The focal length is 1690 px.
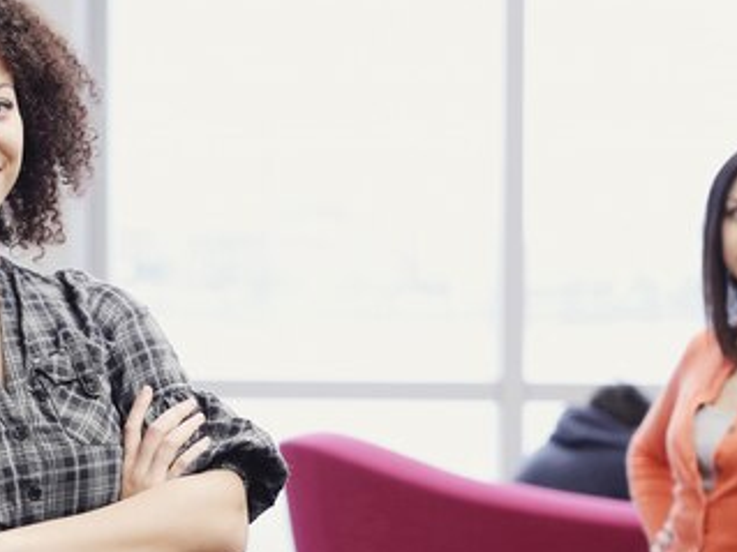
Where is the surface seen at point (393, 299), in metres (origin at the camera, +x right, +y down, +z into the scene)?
(0.08, 0.07, 5.34)

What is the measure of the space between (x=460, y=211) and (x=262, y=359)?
773mm

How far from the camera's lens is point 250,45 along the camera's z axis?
530 centimetres

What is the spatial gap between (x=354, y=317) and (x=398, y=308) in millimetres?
141

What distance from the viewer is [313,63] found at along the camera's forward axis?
530 centimetres

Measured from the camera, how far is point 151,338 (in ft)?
6.12

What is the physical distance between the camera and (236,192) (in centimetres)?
533

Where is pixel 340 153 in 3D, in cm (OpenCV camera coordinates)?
(-9, -38, 532)

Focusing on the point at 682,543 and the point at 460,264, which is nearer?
the point at 682,543

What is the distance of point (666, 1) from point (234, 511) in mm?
3780

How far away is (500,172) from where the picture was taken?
5292mm

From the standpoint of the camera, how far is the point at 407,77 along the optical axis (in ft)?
17.4

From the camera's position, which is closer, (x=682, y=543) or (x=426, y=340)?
(x=682, y=543)

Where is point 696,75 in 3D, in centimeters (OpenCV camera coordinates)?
(99, -61, 526)

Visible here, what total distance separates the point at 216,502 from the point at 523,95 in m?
3.64

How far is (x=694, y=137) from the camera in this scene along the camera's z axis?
526 centimetres

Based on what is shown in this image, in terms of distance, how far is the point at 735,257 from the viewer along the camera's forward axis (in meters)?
2.52

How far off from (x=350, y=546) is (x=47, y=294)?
1.84 meters

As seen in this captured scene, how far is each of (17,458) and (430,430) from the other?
3.69m

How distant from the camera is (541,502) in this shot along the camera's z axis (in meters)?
3.50
